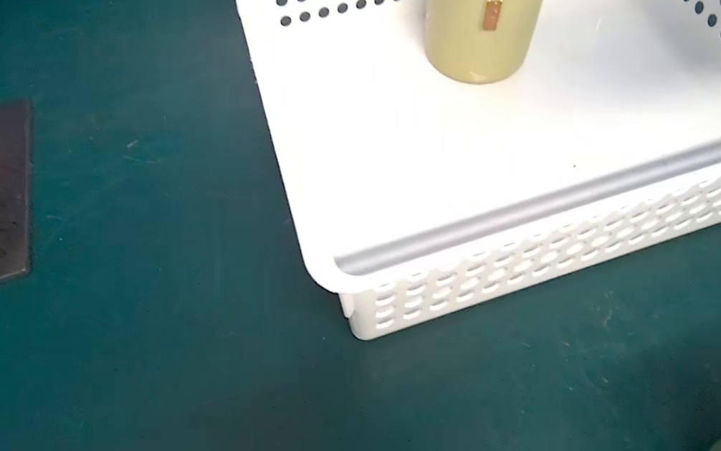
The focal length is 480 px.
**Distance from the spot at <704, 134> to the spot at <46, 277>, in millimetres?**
It's about 415 mm.

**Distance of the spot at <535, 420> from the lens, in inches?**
9 in.

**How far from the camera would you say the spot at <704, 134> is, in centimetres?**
Depth: 31 cm.

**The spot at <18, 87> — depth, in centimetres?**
Approximately 36 cm.

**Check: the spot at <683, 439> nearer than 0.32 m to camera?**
Yes

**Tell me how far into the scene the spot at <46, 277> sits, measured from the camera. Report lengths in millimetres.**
Estimated at 285 mm.

